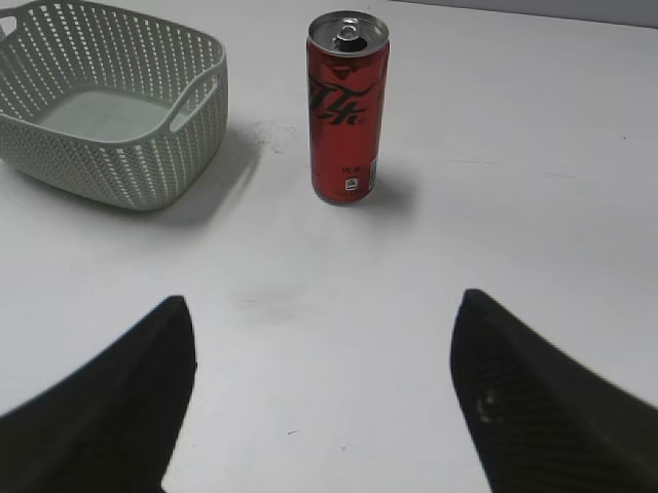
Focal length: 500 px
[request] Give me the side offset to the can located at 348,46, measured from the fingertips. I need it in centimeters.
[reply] 1.9 cm right
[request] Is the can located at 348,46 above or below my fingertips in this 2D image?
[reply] above
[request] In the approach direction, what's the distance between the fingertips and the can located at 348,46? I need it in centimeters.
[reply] 24.1 cm
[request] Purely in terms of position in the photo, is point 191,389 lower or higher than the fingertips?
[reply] lower
